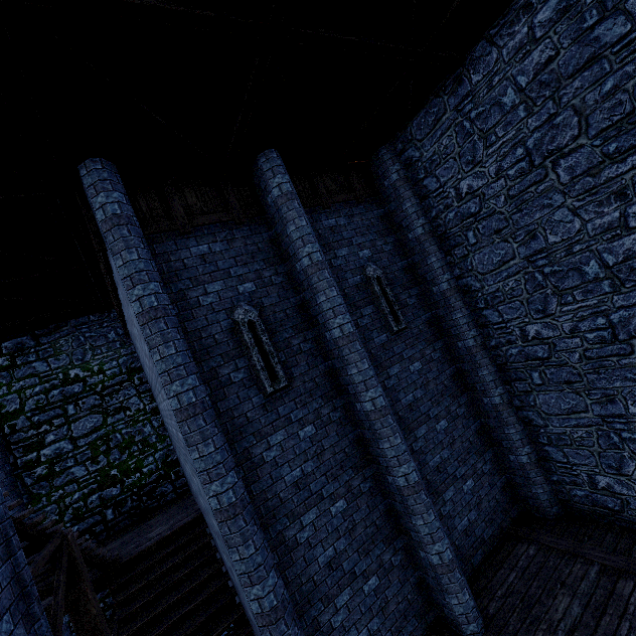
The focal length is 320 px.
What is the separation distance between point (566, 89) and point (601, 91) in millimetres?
501

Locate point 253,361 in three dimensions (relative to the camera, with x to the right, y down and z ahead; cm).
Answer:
(-119, 80, 591)

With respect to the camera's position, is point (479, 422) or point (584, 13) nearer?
point (584, 13)

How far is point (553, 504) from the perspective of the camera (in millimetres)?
7494

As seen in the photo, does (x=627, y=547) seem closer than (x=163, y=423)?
Yes

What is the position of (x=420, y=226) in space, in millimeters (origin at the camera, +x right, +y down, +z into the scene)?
(2529, -2255, 7979)

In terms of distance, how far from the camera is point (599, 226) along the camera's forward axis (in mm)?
5450

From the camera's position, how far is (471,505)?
7420 mm

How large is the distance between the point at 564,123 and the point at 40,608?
32.6 feet

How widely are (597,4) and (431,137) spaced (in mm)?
3055

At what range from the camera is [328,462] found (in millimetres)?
6144

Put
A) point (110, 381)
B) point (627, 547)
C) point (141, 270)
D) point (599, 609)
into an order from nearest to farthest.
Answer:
point (141, 270) < point (599, 609) < point (627, 547) < point (110, 381)

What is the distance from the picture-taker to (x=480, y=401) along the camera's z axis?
8064 mm

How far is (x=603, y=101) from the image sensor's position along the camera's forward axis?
495cm

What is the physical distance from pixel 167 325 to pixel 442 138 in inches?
270

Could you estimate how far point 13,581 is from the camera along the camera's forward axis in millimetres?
3419

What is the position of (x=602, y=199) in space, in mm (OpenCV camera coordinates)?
(4683, -1948, 5310)

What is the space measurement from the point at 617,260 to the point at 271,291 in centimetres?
608

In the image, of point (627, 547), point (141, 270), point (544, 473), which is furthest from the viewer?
point (544, 473)

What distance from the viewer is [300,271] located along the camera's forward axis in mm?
6452

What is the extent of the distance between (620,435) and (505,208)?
4886mm

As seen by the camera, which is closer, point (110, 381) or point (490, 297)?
point (490, 297)

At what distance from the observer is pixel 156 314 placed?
4.68 meters
